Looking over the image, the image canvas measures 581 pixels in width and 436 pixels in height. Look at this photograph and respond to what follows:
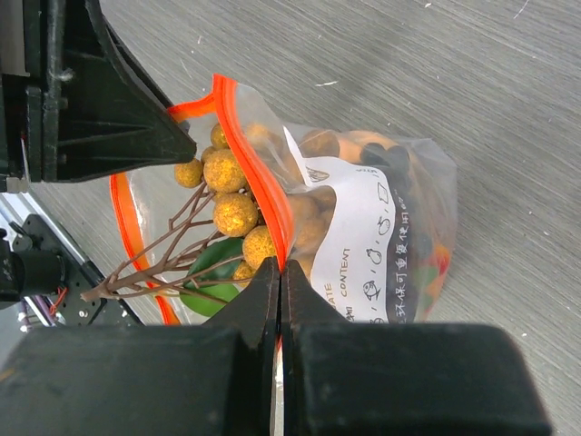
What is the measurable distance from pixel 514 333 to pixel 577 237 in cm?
9.9

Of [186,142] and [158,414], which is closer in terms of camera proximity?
[158,414]

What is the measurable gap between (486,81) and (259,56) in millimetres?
246

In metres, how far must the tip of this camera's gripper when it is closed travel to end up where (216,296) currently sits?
0.076

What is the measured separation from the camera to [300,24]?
40.4 cm

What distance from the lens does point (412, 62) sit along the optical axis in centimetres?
35.7

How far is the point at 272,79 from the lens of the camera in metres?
0.414

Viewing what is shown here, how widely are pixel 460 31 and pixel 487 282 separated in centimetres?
24.2

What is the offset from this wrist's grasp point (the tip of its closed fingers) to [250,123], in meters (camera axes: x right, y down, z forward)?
(-0.014, -0.064, 0.015)

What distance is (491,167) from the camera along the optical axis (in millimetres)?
327

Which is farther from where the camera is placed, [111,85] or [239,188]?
[239,188]

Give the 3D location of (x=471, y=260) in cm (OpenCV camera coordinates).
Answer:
(17.3, 3.5, 33.0)

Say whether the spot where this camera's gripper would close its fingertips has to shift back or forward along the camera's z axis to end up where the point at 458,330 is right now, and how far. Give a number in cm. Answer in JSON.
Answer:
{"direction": "back", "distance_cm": 11.5}

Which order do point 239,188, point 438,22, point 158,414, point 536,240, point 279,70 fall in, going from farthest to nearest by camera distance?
point 279,70
point 438,22
point 536,240
point 239,188
point 158,414

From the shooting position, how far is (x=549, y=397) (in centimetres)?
30.3

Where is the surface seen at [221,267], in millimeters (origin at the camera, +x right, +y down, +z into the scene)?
(-37, 26, 208)

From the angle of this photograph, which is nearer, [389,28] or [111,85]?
[111,85]

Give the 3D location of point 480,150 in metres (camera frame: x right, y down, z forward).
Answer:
(0.183, -0.067, 0.331)

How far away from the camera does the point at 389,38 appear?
367 millimetres

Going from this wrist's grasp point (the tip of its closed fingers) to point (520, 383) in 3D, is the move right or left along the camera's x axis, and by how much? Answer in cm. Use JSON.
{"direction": "right", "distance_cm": 2.3}

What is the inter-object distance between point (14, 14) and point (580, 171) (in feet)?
1.279

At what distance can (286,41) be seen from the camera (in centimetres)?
41.0

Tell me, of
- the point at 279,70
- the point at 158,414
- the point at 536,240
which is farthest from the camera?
the point at 279,70

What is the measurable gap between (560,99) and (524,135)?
41mm

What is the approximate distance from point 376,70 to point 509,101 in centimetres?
12.9

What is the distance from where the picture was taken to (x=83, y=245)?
1.677 ft

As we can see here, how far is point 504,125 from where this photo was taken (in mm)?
325
